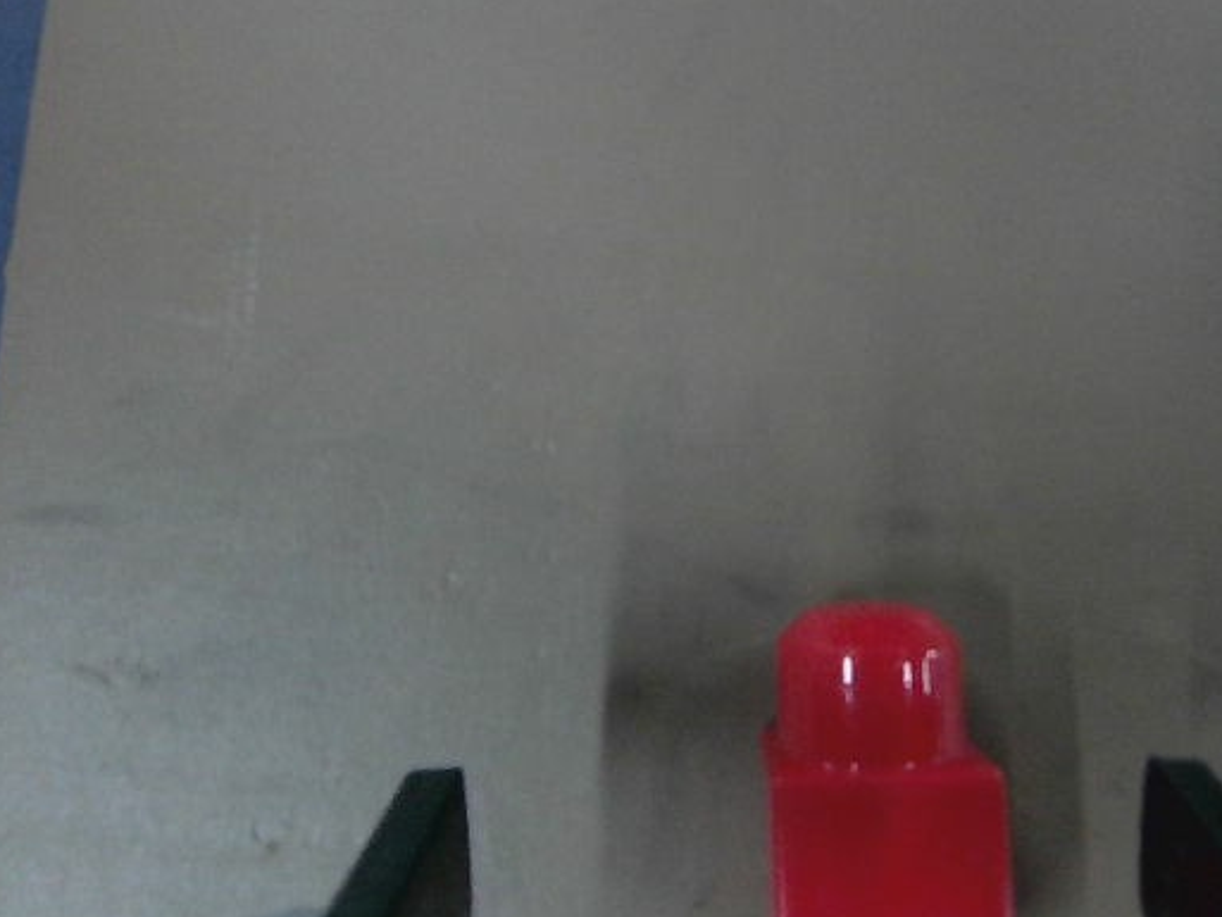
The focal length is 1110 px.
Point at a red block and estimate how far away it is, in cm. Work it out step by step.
Position in the image: (889, 813)
Edges: (772, 791), (1000, 778)
Span in pixels = sqrt((1000 - 772)^2 + (791 - 778)^2) = 228 px
Real span: about 3.1 cm
Depth = focal length * real span / span in pixels = 1110 * 3.1 / 228 = 15.1 cm
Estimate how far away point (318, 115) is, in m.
0.186
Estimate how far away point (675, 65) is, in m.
0.188
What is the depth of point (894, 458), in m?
0.183
